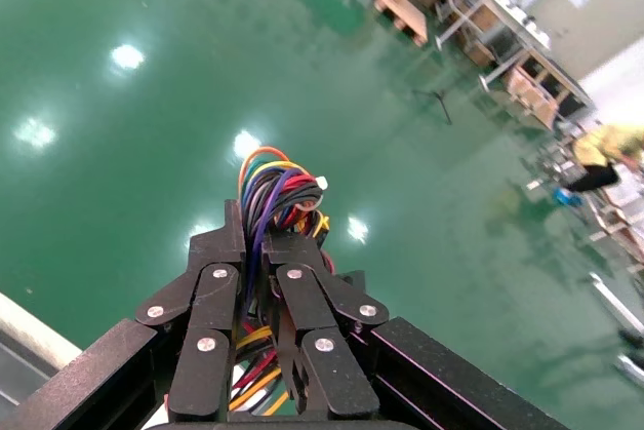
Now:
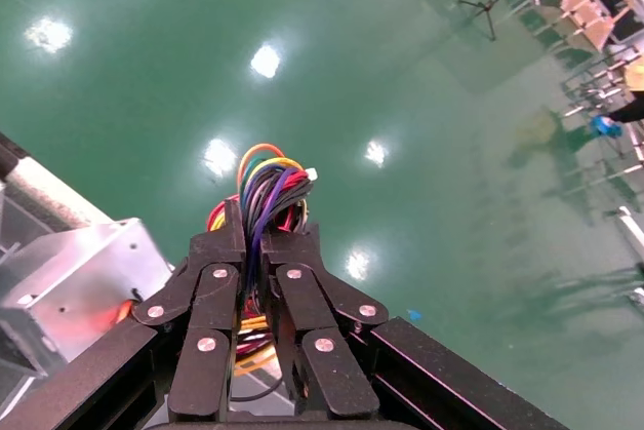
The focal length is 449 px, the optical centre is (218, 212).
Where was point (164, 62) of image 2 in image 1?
[142, 162]
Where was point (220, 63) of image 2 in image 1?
[195, 160]
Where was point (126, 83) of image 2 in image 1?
[106, 184]
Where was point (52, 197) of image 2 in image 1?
[16, 326]
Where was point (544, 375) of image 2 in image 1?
out of view
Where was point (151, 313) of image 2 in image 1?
on the gripper
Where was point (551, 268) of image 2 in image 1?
[535, 338]
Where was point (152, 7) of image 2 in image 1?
[130, 113]
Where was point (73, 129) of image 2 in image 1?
[54, 231]
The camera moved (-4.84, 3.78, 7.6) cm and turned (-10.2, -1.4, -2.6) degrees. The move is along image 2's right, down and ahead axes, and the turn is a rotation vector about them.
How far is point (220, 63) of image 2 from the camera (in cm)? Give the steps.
Match in image 1: (195, 160)
Lens distortion: small
Without the rotation = (195, 160) rotated by (10.2, 1.4, 2.6) degrees = (210, 76)
Disparity in y = 76 - 63 = 13 px
Pixels from centre = 76 - 212 = -136 px
Depth = (focal length * move down - pixels from centre * move ahead) / disparity = (449 * 3.78 - (-136) * 7.6) / 13 = (1697.22 - (-1033.6)) / 13 = 2730.82 / 13 = 210.1 cm
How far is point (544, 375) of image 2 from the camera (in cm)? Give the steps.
Match in image 1: out of view, so can't triangulate
Depth by eye ≈ 247.3 cm
